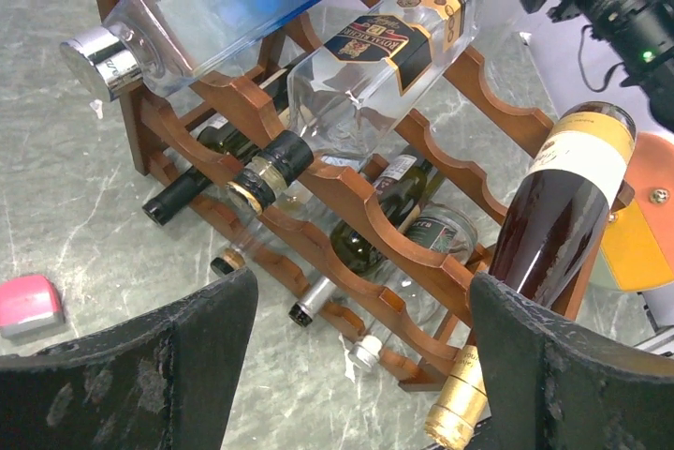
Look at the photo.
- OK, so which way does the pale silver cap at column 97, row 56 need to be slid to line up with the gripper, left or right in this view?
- Right
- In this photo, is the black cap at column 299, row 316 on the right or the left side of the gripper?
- Left
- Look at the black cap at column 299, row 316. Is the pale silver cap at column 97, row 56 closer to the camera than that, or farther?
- Closer
